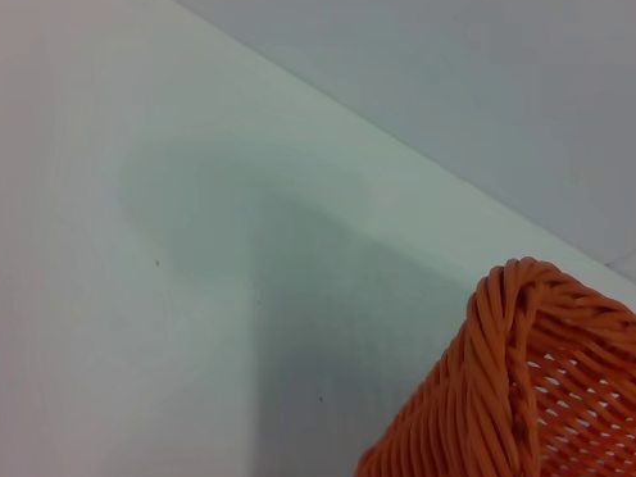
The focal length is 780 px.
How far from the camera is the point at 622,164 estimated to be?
456 millimetres

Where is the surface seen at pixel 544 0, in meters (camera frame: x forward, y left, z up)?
(0.361, -0.103, 0.108)

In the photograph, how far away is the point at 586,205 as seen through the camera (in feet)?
1.602

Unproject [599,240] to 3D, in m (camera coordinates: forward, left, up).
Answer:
(0.517, -0.184, -0.001)

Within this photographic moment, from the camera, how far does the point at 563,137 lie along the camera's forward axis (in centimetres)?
43.9

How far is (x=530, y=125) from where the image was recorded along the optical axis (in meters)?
0.432

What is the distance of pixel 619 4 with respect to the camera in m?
0.363

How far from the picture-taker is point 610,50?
1.267 feet

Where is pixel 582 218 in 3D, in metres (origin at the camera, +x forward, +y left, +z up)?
(0.499, -0.167, 0.012)

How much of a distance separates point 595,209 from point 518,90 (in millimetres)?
122

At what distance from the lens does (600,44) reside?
1.257ft

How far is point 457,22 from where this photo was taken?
0.373 metres

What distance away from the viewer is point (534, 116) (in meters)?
0.426
